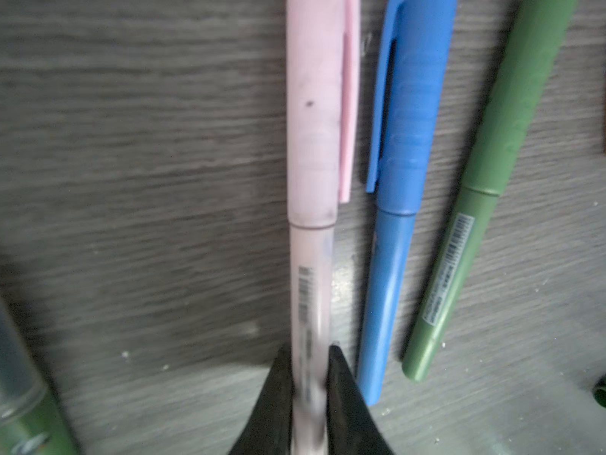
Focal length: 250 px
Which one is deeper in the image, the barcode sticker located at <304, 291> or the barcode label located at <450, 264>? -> the barcode label
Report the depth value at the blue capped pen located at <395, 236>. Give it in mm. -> 79 mm
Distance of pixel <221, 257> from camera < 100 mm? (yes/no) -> yes
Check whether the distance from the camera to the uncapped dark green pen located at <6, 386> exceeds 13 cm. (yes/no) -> no
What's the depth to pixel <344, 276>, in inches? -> 3.6 in
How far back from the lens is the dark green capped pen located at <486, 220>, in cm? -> 8.6 cm
